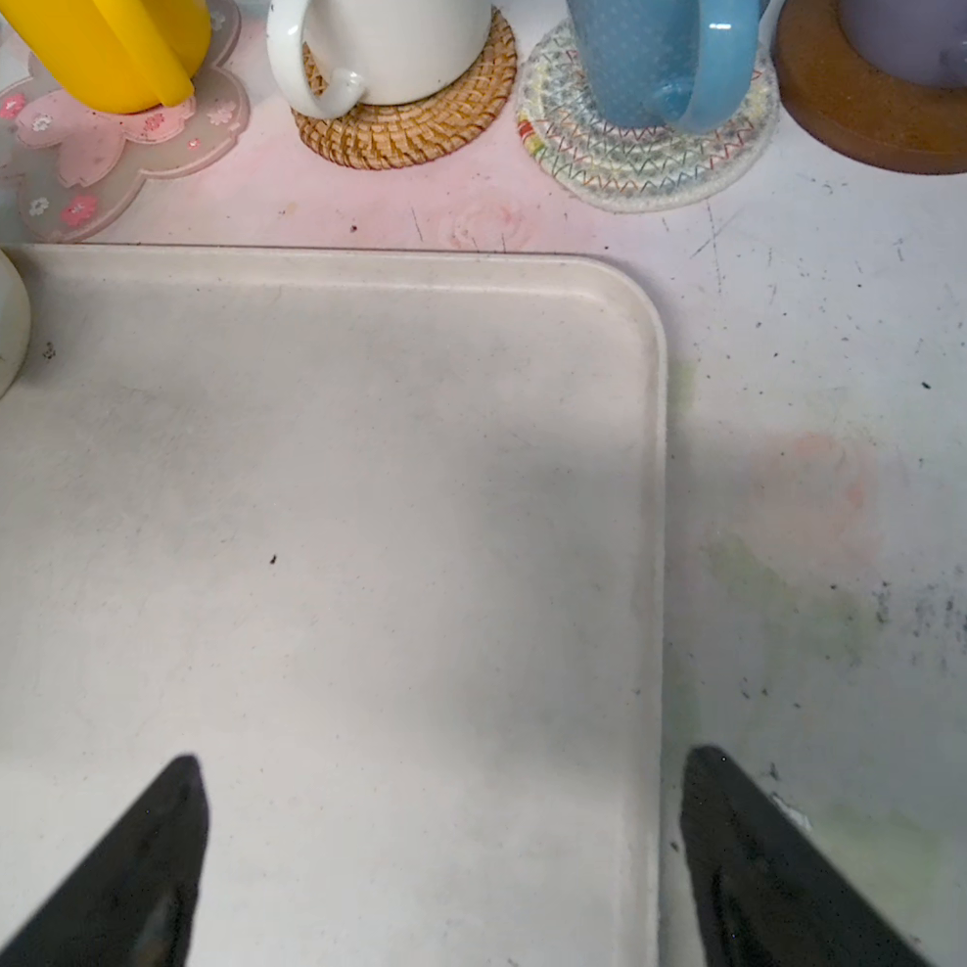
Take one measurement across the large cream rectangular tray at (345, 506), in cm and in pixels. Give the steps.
Actual size ≈ 22.1 cm
Edge pixels: (87, 247), (87, 847)
Apparent size = 847 - 247 = 600 px
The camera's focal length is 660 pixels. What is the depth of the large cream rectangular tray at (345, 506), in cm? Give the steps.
Depth = focal length * actual size / apparent size = 660 * 22.1 / 600 = 24.3 cm
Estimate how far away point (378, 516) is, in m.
0.234
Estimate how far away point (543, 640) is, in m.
0.209
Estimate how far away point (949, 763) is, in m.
0.181
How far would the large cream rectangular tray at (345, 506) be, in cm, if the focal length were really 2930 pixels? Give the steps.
Depth = focal length * actual size / apparent size = 2930 * 22.1 / 600 = 107.9 cm
